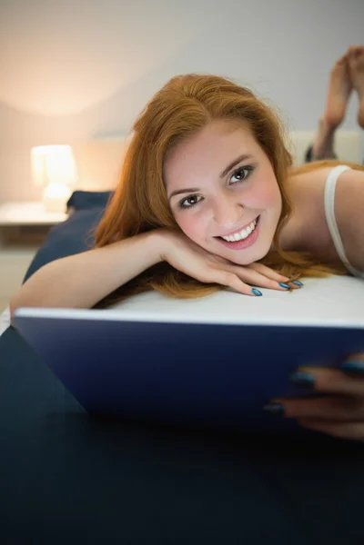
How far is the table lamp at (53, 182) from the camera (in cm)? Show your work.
Edges: (52, 145), (57, 212)
Actual span ~ 36.7 cm
Span in pixels = sqrt((57 - 52)**2 + (212 - 145)**2) = 67 px
Focal length ~ 460 px
Distance = focal length * actual span / span in pixels = 460 * 36.7 / 67 = 252.0 cm
